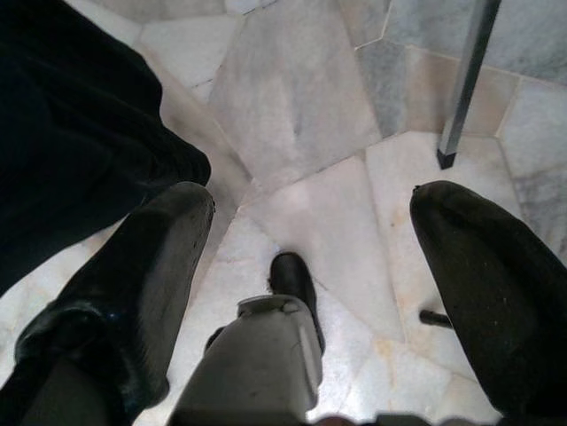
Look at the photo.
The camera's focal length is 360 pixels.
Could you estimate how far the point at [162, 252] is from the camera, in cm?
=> approx. 6.6cm
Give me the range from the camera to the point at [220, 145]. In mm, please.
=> approx. 616mm
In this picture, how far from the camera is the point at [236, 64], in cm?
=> approx. 62.3cm
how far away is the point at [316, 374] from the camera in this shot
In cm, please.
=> approx. 33.0cm
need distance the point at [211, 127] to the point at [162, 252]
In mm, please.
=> approx. 583mm
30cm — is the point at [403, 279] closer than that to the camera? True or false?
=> false
